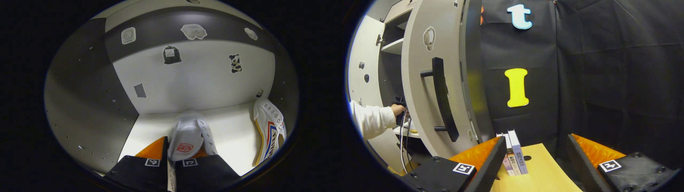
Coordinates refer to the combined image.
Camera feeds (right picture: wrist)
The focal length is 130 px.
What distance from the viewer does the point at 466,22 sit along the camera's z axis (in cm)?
34.8

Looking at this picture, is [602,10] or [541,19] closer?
[602,10]

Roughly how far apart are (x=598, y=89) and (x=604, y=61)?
0.682ft

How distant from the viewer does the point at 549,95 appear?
1064 mm

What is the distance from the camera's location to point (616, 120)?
0.553 m

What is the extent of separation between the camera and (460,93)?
367mm

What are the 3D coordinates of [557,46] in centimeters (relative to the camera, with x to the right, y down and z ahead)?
(39.1, -50.4, 100.2)

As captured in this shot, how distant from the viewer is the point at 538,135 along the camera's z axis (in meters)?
1.116

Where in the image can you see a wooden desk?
(541, 188)

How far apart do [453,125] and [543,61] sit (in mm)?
960

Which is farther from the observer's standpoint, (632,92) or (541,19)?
(541,19)

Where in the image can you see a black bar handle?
(442, 101)

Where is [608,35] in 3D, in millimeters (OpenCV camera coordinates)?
(552, -396, 504)

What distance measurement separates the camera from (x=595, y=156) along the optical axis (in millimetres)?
81

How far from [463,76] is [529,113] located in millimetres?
778

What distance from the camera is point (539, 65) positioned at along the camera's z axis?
1003 millimetres

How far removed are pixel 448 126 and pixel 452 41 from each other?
0.268 meters

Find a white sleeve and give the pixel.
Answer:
[371,119]

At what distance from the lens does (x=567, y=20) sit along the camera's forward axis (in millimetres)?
814

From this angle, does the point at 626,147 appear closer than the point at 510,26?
Yes
